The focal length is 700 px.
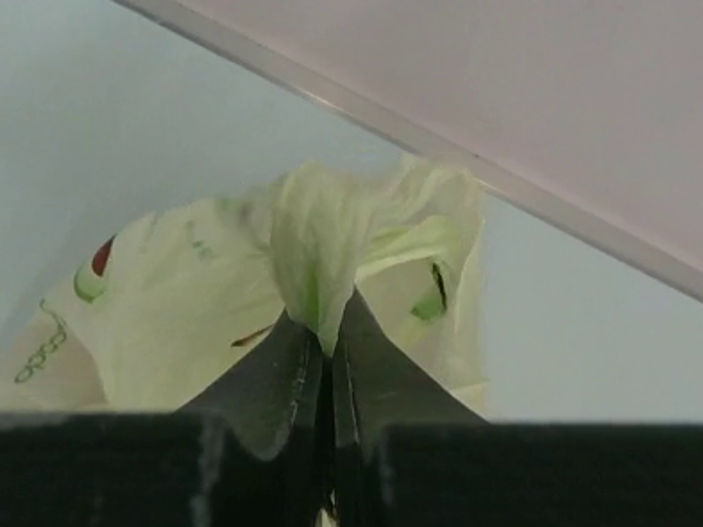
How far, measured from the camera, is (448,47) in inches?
18.54

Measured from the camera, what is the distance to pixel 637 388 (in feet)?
1.755

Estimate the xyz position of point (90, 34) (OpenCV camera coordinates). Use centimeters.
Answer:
(-19.5, -17.0, 50.5)

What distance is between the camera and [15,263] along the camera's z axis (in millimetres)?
438

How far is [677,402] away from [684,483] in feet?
1.847

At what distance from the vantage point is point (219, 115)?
0.513 m

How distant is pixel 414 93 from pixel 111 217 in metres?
0.236

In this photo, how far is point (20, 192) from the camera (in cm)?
45.3

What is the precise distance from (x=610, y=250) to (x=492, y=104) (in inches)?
6.44

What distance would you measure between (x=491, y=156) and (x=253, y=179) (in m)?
0.190

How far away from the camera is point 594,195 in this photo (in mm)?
554

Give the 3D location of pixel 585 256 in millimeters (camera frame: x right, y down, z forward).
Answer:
(184, -7, 562)

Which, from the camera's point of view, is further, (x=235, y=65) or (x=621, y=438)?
(x=235, y=65)

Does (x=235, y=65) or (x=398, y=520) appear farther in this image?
(x=235, y=65)

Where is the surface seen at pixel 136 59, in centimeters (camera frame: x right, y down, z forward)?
(-16.0, -15.2, 50.9)

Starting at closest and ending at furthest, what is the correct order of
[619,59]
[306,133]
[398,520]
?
[398,520], [619,59], [306,133]

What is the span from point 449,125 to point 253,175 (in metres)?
0.157

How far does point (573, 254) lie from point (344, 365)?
1.617 feet

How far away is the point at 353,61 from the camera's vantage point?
20.37 inches

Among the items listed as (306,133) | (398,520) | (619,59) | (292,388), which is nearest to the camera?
(398,520)

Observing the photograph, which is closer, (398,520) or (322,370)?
(398,520)

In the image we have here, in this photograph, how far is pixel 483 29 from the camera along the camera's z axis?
44.6 cm

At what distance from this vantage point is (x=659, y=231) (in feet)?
1.847
